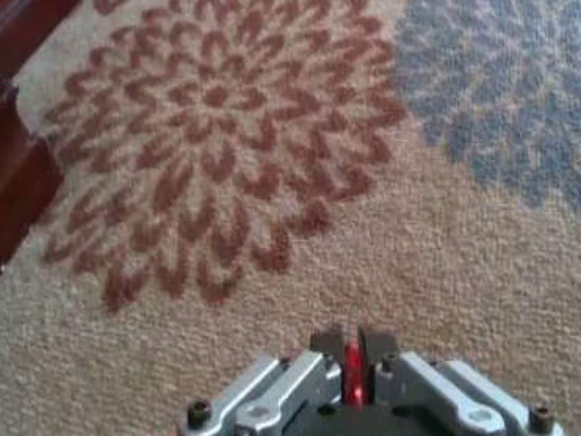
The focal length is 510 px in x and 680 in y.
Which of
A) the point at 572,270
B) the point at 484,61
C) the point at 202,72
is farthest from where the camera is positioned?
the point at 202,72

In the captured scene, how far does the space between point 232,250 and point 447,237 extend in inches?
5.27

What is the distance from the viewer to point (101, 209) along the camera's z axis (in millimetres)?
374

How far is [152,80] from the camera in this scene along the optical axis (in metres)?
0.449

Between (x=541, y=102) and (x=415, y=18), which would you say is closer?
(x=541, y=102)

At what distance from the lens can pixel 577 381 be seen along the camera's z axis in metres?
0.240

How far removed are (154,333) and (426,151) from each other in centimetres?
19.4

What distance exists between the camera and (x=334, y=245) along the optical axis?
1.029ft

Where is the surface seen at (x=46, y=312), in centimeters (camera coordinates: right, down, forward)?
(-15.4, 4.5, 33.5)

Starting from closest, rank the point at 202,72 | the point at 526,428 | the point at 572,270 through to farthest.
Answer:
the point at 526,428 < the point at 572,270 < the point at 202,72

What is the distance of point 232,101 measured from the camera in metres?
0.411

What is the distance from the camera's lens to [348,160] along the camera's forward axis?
349 mm

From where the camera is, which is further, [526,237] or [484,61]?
[484,61]

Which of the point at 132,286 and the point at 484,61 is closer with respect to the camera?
the point at 132,286

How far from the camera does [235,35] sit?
0.460 meters

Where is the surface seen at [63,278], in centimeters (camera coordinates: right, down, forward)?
(-15.0, 2.9, 34.8)

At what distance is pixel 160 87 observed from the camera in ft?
1.447

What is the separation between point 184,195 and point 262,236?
70 mm

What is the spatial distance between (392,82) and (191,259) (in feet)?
0.587

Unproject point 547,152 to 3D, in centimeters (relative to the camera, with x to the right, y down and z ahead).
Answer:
(16.6, -3.1, 31.7)

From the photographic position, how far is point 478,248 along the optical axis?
29.0 cm

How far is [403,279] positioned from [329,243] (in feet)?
0.163

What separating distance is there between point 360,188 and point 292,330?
3.47 inches
